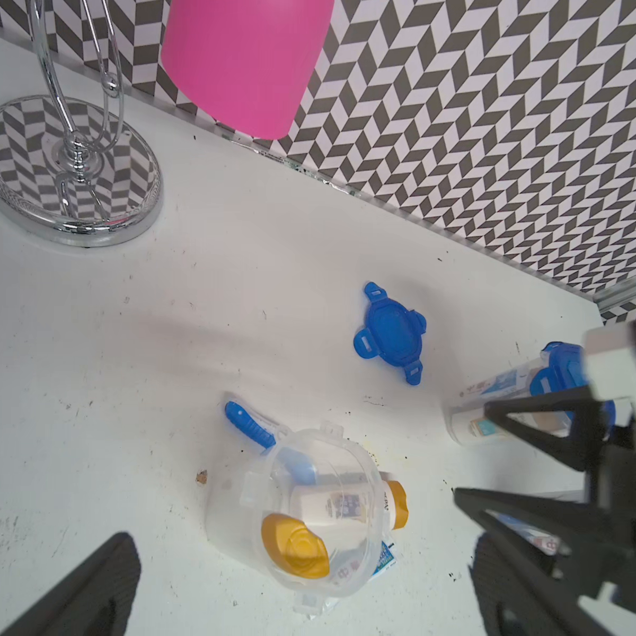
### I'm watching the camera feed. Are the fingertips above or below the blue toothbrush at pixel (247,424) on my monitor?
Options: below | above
below

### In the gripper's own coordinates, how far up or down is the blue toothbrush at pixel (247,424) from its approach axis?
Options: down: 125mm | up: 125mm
down: 125mm

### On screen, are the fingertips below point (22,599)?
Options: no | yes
no

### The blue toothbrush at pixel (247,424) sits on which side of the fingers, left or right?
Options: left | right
left

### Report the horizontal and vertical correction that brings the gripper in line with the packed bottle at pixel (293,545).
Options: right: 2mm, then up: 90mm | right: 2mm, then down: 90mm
right: 2mm, then down: 90mm

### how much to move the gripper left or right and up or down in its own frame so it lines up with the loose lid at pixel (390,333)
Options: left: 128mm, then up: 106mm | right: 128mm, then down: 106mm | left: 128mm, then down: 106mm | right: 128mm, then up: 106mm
right: 128mm, then down: 106mm

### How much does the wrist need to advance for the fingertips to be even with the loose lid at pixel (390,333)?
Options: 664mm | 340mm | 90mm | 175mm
340mm

